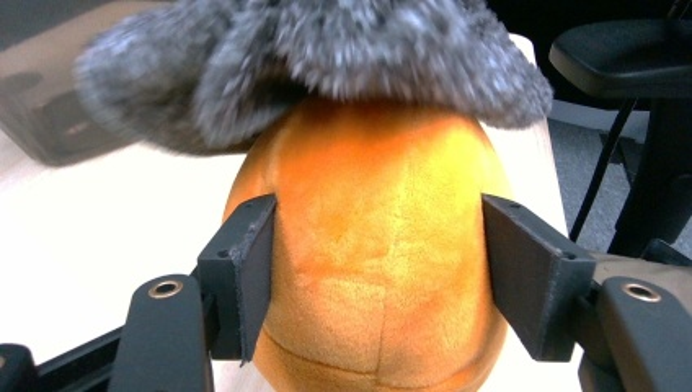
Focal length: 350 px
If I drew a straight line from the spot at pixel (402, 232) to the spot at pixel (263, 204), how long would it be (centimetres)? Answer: 3 centimetres.
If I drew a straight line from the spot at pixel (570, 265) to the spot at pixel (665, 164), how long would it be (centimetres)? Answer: 41 centimetres.
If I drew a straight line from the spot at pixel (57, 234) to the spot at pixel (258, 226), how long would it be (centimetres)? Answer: 22 centimetres.
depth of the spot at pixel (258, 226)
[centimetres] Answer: 8 centimetres.
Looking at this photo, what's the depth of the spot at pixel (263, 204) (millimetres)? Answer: 85 millimetres.
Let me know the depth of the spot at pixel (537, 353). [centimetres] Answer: 7 centimetres.
